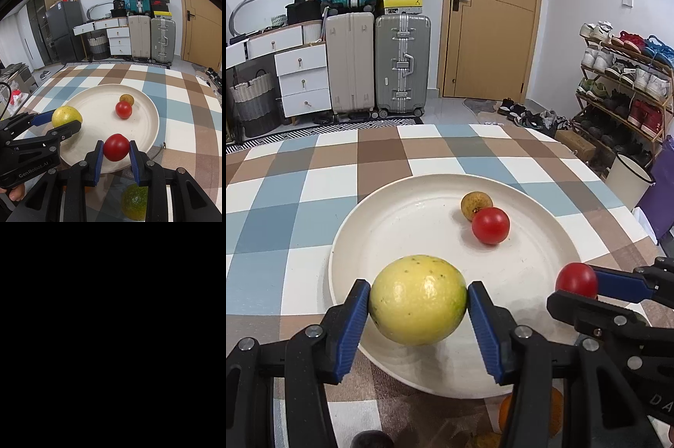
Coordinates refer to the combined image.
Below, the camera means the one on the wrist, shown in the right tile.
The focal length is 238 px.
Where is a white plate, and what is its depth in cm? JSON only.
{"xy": [387, 228], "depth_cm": 24.2}
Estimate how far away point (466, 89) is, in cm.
213.9
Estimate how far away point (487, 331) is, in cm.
7.8
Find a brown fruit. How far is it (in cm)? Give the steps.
Position in the image: (476, 206)
Edges: (462, 212), (487, 194)
Span in the image = √((487 − 462)² + (212 − 194)²) = 31 px
Actual span ≈ 3.3 cm
Depth = focal length × actual span ÷ span in the image = 238 × 3.3 ÷ 31 = 25.3 cm
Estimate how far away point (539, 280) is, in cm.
19.9
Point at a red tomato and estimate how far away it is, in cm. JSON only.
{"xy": [575, 278], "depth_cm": 12.9}
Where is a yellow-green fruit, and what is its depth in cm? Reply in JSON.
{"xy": [418, 300], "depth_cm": 10.1}
